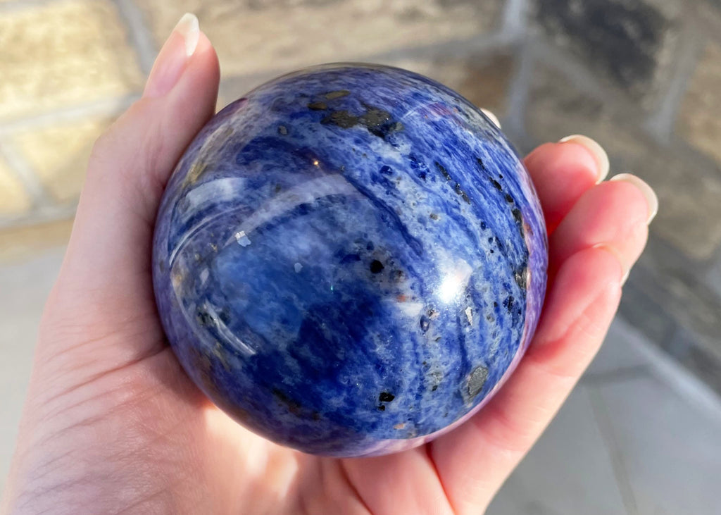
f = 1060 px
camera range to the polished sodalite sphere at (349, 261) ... 19.2 cm
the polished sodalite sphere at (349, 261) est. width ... 7.4 cm
